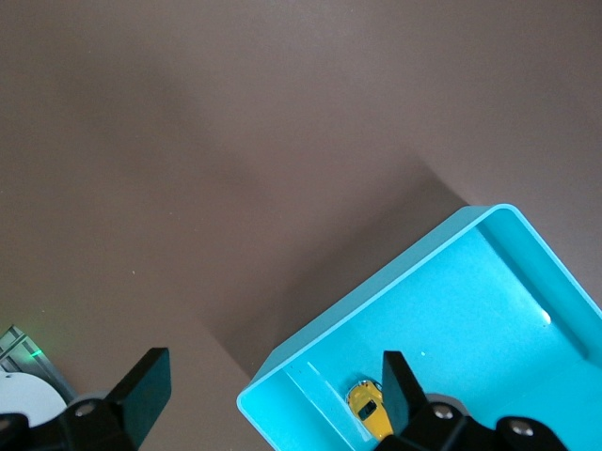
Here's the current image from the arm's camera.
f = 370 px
* **the yellow beetle car along-axis offset from the jaw tips:** 9.6 in.
* **finger-to-turquoise bin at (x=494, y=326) gap:** 13.4 in.
* **the yellow beetle car left or right of hand:** Right.
* **Cam view up-or-down from the tool axis for the yellow beetle car:** Down.
